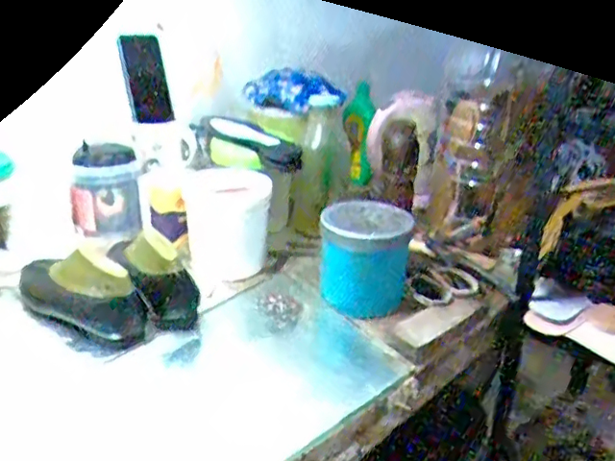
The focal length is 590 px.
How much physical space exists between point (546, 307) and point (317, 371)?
352mm

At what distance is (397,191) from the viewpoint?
3.635 ft

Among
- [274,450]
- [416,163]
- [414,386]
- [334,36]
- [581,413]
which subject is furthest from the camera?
[334,36]

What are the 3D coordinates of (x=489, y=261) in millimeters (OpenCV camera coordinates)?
(290, 50, 939)

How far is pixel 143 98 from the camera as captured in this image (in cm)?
106.3

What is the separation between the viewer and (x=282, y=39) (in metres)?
1.381

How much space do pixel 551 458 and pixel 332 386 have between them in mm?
402

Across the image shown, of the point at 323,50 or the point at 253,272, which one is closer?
the point at 253,272

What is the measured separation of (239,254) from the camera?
89.3cm

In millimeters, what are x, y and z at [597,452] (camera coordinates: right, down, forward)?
(437, 335, 888)

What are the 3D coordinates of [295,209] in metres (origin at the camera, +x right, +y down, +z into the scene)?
(-0.020, -0.035, 1.003)

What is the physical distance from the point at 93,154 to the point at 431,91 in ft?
1.961

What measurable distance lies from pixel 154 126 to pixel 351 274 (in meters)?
0.502

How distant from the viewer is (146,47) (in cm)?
105.3

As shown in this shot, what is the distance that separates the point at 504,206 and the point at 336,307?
366 mm

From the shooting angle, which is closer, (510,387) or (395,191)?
(510,387)

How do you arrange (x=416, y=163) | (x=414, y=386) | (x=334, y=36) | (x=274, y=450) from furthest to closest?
(x=334, y=36)
(x=416, y=163)
(x=274, y=450)
(x=414, y=386)

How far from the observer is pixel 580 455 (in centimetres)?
89.0

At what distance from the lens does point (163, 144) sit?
1.063 meters

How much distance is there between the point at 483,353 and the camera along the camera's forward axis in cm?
81.6

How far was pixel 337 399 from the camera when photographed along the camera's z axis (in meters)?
0.737

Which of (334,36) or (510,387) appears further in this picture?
(334,36)

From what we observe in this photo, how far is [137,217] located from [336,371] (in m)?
0.465
